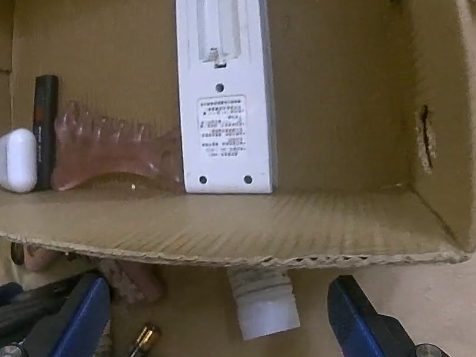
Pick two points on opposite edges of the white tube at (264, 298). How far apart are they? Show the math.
Actual size ≈ 2.6 cm
Endpoints: (235, 305), (292, 292)
Apparent size = √((292 − 235)² + (305 − 292)²) = 58 px
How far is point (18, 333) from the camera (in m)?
0.114
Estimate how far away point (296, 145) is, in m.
0.177
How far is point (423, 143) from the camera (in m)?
0.125
